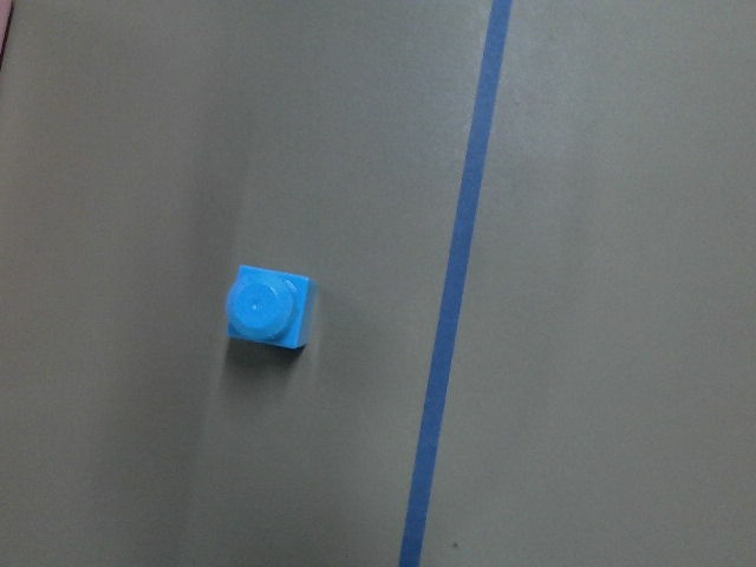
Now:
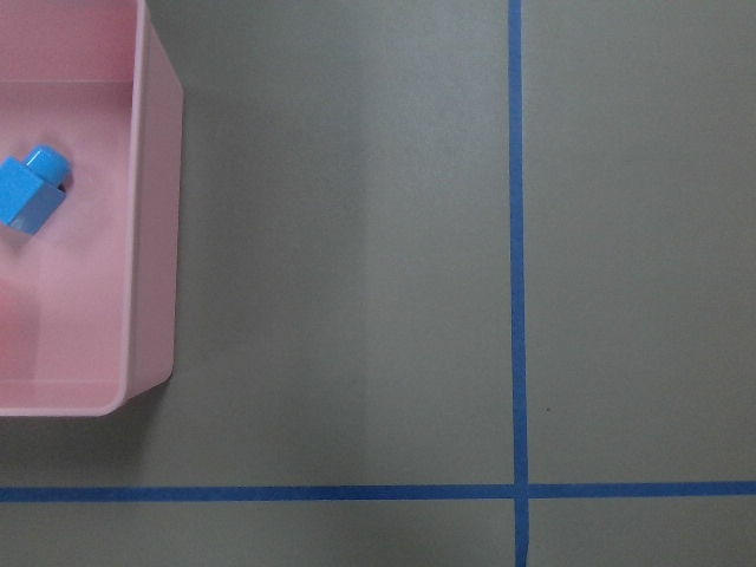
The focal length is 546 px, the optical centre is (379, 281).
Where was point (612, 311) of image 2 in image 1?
[577, 415]
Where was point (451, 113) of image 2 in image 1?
[391, 86]
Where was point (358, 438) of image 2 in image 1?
[169, 539]
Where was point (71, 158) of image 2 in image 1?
out of view
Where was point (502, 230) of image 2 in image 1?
[434, 269]
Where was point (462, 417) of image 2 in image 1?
[325, 535]
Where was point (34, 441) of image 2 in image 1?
out of view
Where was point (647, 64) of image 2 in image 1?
[699, 53]
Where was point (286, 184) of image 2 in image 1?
[132, 154]
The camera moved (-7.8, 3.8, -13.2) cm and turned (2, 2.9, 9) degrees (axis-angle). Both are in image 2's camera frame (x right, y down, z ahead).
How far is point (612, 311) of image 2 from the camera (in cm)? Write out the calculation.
In image 1: (577, 415)
Lens distortion: small
Without the rotation = (577, 415) rotated by (-2, -2.9, -9) degrees = (568, 402)
Parallax in y = 402 − 311 = 91 px
Pixels from centre = 402 − 281 = 121 px
Depth = (focal length × move down − pixels from centre × move ahead) / parallax = (546 × 3.8 − 121 × (-13.2)) / 91 = (2074.8 − (-1597.2)) / 91 = 3672 / 91 = 40.4 cm
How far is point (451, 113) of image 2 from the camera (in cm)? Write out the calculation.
In image 1: (391, 86)
Lens distortion: small
Without the rotation = (391, 86) rotated by (-2, -2.9, -9) degrees = (335, 110)
Parallax in x = 335 − 451 = -116 px
Pixels from centre = 335 − 379 = -44 px
Depth = (focal length × move right − pixels from centre × move ahead) / parallax = (546 × (-7.8) − (-44) × (-13.2)) / (-116) = (-4258.8 − 580.8) / (-116) = -4839.6 / (-116) = 41.7 cm
